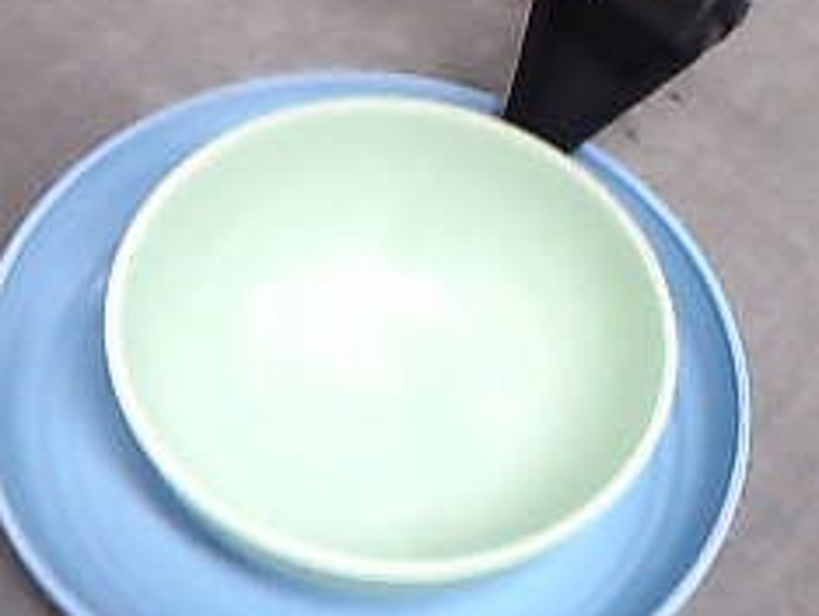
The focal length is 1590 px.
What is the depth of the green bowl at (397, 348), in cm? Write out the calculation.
Physical span ≈ 15.3 cm
Edges: (106, 341), (677, 341)
Apparent span = 677 − 106 = 571 px
Depth = focal length × physical span ÷ apparent span = 1590 × 15.3 ÷ 571 = 42.6 cm
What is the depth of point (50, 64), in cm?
54.4
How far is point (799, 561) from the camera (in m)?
0.464
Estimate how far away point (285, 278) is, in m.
0.458
